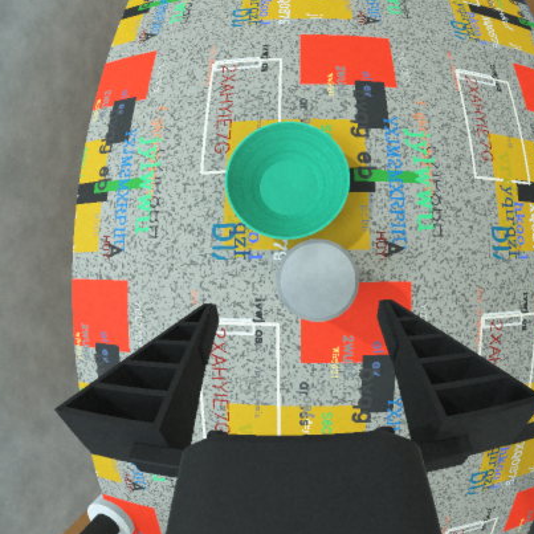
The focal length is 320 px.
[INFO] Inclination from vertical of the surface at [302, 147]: 41 deg
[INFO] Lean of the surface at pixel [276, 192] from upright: 90 deg
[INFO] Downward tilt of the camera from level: 83 deg
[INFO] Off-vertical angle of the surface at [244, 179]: 41 deg
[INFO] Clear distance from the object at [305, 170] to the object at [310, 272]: 1.1 centimetres
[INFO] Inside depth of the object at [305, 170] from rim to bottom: 3.9 centimetres
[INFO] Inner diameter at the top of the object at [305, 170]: 13.6 centimetres
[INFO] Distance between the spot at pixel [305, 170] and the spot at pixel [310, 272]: 16.5 centimetres
